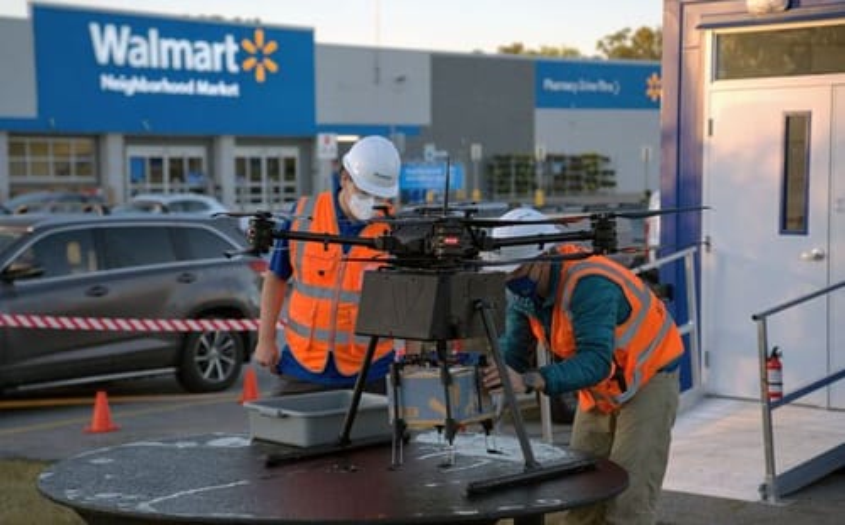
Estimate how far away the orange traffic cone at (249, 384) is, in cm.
1250.8
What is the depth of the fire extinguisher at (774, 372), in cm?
864.8
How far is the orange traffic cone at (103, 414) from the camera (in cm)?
1132.8
